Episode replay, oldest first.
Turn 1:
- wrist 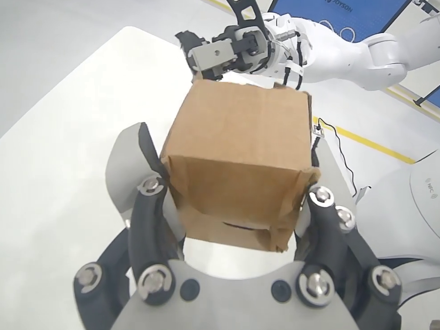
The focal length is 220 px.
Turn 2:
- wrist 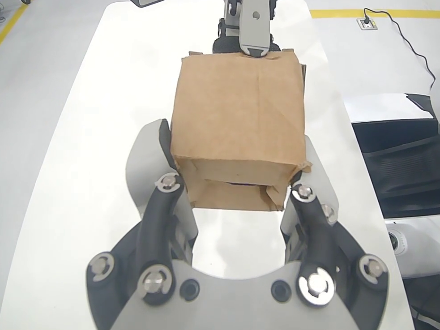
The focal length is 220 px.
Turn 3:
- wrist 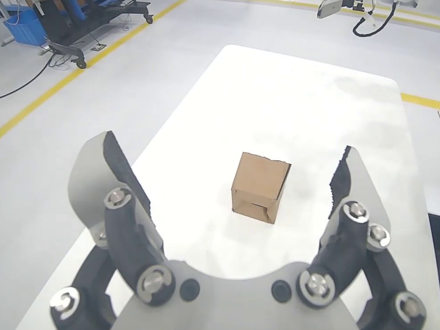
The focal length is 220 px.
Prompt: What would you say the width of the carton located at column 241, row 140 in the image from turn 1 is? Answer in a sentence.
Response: A gripper closing on the carton located at column 241, row 140 in the image from turn 1 needs an opening of about 7.2cm.

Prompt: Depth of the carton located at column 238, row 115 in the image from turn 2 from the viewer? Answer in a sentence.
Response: From where the picture was taken, the carton located at column 238, row 115 in the image from turn 2 is about 11.0cm away.

